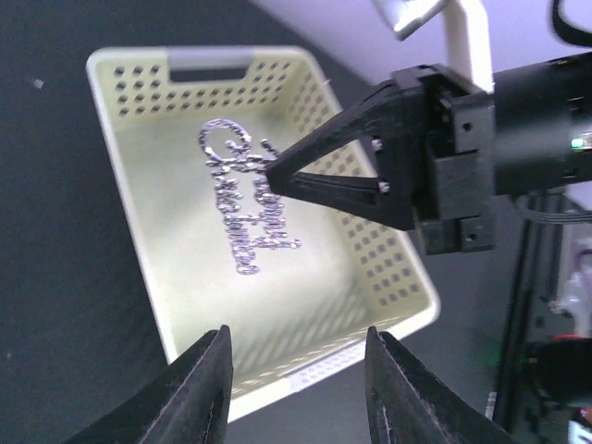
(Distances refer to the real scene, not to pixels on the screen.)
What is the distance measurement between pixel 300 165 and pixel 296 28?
19.39 inches

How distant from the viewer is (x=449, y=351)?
0.38 metres

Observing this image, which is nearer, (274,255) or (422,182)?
(422,182)

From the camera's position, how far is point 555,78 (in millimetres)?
143

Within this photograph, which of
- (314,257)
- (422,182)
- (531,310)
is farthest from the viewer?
(531,310)

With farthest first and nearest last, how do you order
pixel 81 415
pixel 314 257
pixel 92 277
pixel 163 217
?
pixel 314 257
pixel 163 217
pixel 92 277
pixel 81 415

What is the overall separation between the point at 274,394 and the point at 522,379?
0.997 feet

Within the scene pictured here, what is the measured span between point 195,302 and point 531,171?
0.26 metres

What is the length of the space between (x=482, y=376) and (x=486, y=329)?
54 millimetres

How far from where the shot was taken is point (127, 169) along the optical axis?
34.4 centimetres

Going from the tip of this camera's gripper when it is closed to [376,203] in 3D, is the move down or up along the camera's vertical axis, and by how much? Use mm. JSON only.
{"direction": "up", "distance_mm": 43}

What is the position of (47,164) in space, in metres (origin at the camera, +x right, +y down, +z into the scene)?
(-0.226, -0.054, 0.324)

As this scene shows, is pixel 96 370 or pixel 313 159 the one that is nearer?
pixel 313 159

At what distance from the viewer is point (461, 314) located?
0.41 meters

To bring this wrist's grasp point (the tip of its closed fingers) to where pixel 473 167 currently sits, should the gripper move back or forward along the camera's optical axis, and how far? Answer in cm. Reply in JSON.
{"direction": "forward", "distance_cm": 3.6}

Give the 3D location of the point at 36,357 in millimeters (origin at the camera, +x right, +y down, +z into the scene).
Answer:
(-190, 97, 261)

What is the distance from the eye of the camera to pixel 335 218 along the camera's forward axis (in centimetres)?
39.2

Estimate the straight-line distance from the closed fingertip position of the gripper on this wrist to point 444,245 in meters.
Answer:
0.09

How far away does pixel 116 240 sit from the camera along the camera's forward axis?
315 millimetres

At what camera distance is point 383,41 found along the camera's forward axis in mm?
534

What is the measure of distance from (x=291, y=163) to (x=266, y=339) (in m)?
0.20

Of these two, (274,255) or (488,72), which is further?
(274,255)

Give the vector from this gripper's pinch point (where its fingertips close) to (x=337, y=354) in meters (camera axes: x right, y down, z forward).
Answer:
(0.027, 0.059, 0.160)

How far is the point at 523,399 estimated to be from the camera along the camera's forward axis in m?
0.37

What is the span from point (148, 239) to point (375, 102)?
0.25 metres

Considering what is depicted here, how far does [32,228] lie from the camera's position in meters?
0.30

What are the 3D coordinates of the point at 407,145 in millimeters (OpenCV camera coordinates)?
(47, -34, 154)
